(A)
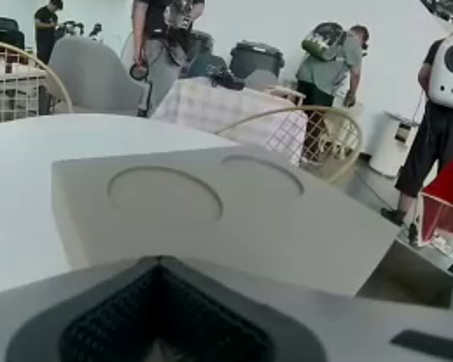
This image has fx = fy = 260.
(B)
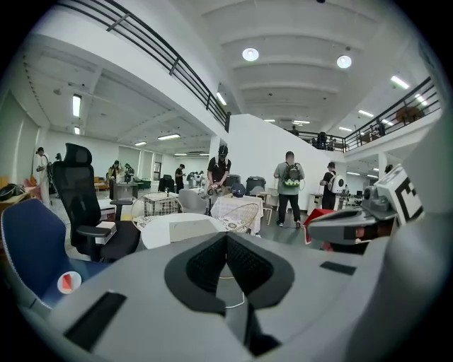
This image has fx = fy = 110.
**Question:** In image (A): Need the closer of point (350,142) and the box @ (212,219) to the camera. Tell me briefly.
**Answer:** Between point (350,142) and the box @ (212,219), the one closer to the camera is the box @ (212,219).

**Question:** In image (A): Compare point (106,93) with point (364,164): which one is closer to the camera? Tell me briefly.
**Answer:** Checking point (106,93) against point (364,164), the one with less depth is point (106,93).

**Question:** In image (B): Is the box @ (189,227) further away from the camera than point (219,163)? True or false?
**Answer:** false

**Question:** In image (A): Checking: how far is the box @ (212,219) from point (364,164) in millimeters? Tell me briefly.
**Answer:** Taking depth into account, the box @ (212,219) and point (364,164) are 3865 mm apart.

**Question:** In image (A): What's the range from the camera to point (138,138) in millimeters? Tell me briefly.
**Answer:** The estimated depth of point (138,138) from the camera is 380 mm.

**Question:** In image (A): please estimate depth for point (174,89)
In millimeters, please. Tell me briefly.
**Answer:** The camera is separated from point (174,89) by 1151 mm.

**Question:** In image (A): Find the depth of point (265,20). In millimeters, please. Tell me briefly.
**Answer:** Measured from the camera, point (265,20) is 3104 mm away.

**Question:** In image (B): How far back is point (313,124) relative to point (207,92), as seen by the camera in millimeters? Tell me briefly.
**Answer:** Behind point (207,92), at a greater camera distance, sits point (313,124), by 3356 mm.

